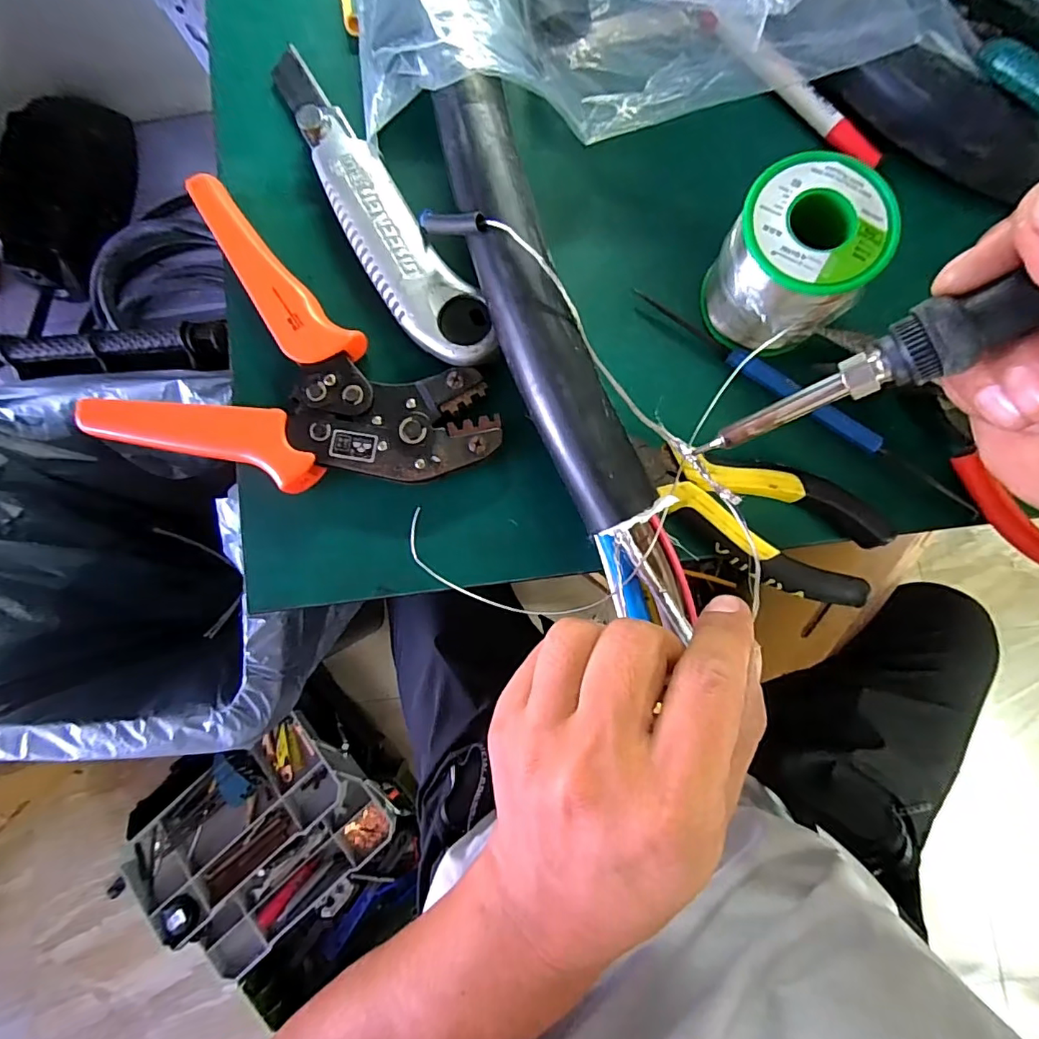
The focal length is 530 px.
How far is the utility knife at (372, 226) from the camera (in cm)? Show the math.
Edge pixels: (273, 70), (487, 361)
Real size parallel to the image plane ≈ 16.9 cm
Apparent size = √((487 − 273)² + (361 − 70)²) = 361 px
Depth = focal length × real size ÷ apparent size = 530 × 16.9 ÷ 361 = 24.8 cm
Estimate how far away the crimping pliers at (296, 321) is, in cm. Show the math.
Edge pixels: (75, 410), (500, 444)
Real size parallel to the image plane ≈ 19.0 cm
Apparent size = √((500 − 75)² + (444 − 410)²) = 426 px
Depth = focal length × real size ÷ apparent size = 530 × 19.0 ÷ 426 = 23.6 cm
